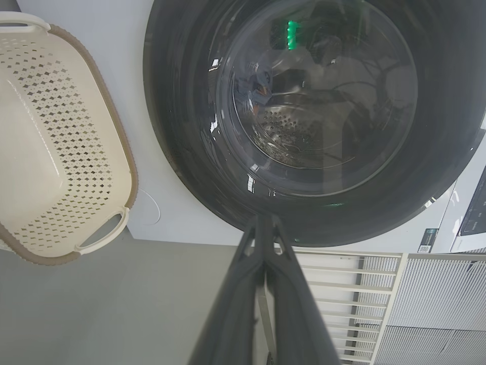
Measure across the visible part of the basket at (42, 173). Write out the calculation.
Real size ~ 28.9 cm
Edge pixels: (42, 20), (42, 263)
Size in the image = 263 - 20 = 243 px
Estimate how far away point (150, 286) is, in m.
0.674
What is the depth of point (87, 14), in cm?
33.6
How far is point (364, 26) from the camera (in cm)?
31.2
